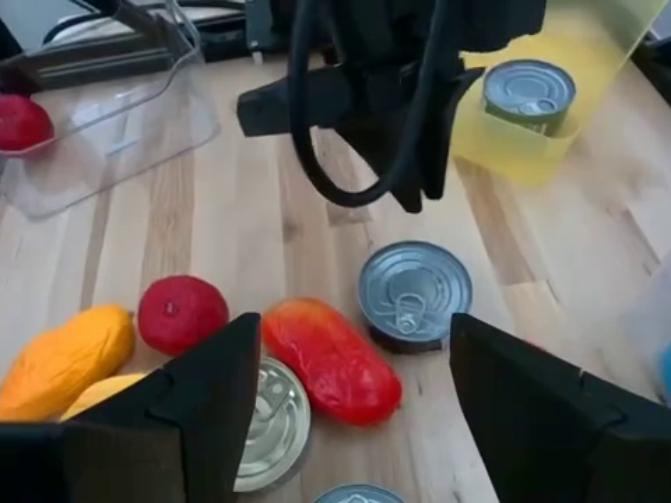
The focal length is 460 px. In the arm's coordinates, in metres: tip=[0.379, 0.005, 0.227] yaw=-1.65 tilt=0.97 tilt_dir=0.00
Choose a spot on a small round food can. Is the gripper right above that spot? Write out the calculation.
Small round food can: at (527, 85)
Spot straight below the gripper: (370, 485)
Offset right in the image ≈ 0.179 m
Offset up in the image ≈ 0.349 m
Image right, in the arm's axes = (cos(yaw), sin(yaw)) = (cos(-1.65), sin(-1.65)) = (-0.079, -0.997)
Image up, in the arm's axes = (-sin(yaw), cos(yaw)) = (0.997, -0.079)
Move = offset right × image right + offset up × image up = 0.179 × (-0.079, -0.997) + 0.349 × (0.997, -0.079) = (0.334, -0.206) m
Target = tip + move = (0.379, 0.005) + (0.334, -0.206) = (0.713, -0.201) m
Length of the move = √(0.334² + (-0.206)²) = 0.392 m
Lined up (within 0.02 m)? 0.392 ≥ 0.02, so no
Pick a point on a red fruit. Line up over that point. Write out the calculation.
Red fruit: at (182, 308)
Spot straight below the gripper: (370, 485)
Offset right in the image ≈ -0.129 m
Offset up in the image ≈ 0.111 m
Image right, in the arm's axes = (cos(yaw), sin(yaw)) = (cos(-1.65), sin(-1.65)) = (-0.079, -0.997)
Image up, in the arm's axes = (-sin(yaw), cos(yaw)) = (0.997, -0.079)
Move = offset right × image right + offset up × image up = -0.129 × (-0.079, -0.997) + 0.111 × (0.997, -0.079) = (0.121, 0.120) m
Target = tip + move = (0.379, 0.005) + (0.121, 0.120) = (0.500, 0.125) m
Length of the move = √(0.121² + 0.120²) = 0.170 m
Lined up before moving (within 0.02 m)? 0.170 ≥ 0.02, so no
